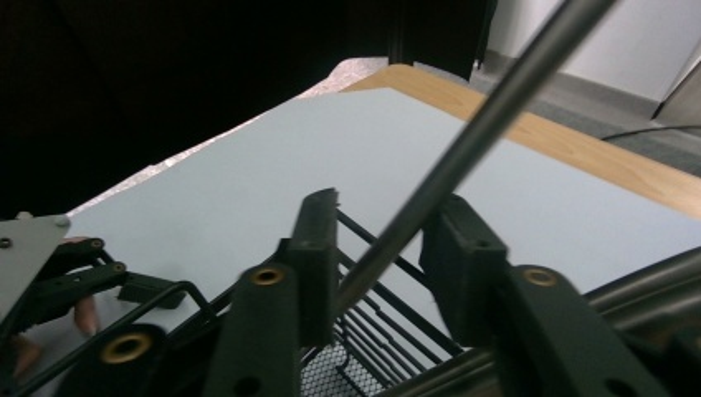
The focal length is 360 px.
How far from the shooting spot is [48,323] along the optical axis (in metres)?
0.260

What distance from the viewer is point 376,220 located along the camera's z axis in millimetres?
311

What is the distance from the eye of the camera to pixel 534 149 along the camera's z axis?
0.392 metres

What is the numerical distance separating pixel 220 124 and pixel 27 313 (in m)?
1.134

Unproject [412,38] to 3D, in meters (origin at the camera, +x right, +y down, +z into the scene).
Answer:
(0.251, -0.633, 1.410)

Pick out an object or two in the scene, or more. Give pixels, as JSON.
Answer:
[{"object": "handle", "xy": [463, 139]}]

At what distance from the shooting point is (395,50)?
4.822 feet

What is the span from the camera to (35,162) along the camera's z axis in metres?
0.920

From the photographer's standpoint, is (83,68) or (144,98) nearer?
(83,68)

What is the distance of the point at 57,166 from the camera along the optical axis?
95.6 centimetres

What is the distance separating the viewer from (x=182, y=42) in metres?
1.012

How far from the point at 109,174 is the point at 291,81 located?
685 mm

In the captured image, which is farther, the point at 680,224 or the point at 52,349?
the point at 680,224

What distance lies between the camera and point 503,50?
176.6 cm

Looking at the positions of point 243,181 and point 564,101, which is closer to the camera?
point 243,181

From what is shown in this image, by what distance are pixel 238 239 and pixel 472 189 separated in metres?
0.213

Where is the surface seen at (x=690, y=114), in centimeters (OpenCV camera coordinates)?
(136.4, -33.7, 142.7)

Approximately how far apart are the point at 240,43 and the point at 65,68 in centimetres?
47.2
